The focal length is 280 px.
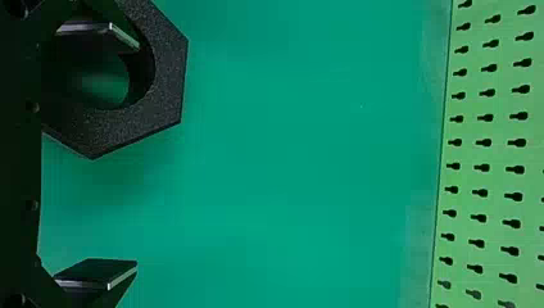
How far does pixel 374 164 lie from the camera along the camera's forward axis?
447 millimetres

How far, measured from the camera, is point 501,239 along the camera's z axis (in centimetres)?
51.7

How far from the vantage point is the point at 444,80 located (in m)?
0.60

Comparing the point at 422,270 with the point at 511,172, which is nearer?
the point at 511,172

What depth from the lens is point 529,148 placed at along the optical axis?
0.50 m

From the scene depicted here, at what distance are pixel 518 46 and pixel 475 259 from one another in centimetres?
42.0

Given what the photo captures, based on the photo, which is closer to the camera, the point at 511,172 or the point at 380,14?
the point at 380,14

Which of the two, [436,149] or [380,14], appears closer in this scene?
[380,14]

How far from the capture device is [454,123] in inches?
23.23

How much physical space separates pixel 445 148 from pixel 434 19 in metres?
0.27

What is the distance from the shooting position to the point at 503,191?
52.0 centimetres

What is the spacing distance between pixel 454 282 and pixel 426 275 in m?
0.05

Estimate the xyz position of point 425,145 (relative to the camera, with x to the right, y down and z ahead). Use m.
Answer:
(0.306, -0.022, 0.554)

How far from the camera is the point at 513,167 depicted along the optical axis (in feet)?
1.71

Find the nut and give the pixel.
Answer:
(167, 82)

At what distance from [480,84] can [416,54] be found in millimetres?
170

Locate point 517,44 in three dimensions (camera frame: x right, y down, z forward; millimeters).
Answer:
(465, -214, 522)

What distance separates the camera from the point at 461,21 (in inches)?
23.40
